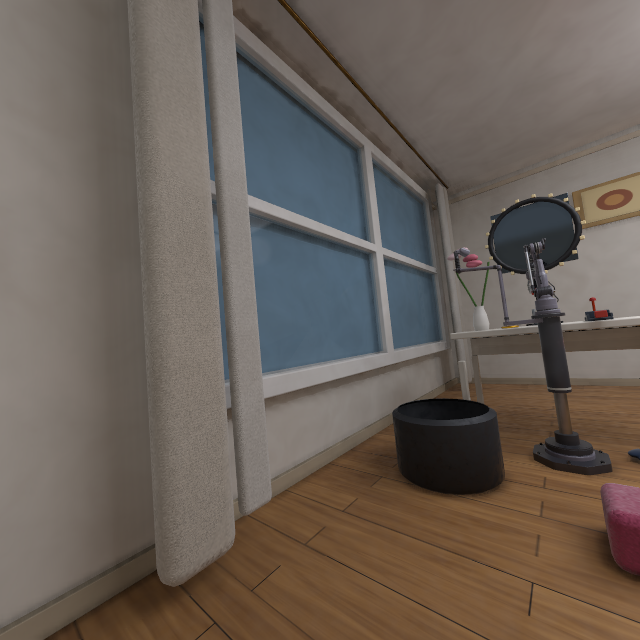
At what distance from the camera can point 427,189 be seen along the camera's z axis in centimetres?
437.7

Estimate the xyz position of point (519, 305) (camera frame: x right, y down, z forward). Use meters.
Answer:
(2.810, -0.204, 4.065)

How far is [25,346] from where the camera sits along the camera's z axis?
99.7cm

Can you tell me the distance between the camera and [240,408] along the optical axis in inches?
47.70

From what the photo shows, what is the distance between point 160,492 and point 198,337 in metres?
0.538

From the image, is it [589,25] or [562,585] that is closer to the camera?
[562,585]

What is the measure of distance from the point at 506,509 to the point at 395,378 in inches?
67.64

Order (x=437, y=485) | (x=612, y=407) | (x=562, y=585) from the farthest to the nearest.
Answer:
(x=612, y=407) → (x=437, y=485) → (x=562, y=585)

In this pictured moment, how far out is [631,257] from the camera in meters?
3.367

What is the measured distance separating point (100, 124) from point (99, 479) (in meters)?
1.470

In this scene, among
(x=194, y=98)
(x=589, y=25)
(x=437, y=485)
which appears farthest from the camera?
(x=589, y=25)

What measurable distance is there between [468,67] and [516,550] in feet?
10.734

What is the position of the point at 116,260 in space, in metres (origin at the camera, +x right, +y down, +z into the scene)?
(-0.871, -0.255, 1.236)

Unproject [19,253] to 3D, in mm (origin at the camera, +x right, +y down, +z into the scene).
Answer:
(-1055, -234, 1013)

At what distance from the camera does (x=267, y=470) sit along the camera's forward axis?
1273 millimetres

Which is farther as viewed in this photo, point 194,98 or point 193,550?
point 194,98

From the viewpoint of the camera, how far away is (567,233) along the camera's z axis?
228.3 cm

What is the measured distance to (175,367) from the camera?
1.030 meters

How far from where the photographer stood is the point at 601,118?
10.390 feet

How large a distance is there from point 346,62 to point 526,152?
110.62 inches

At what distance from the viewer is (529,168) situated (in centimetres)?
398.3

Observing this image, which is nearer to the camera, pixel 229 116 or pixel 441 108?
pixel 229 116

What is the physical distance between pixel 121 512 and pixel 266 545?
2.001 feet
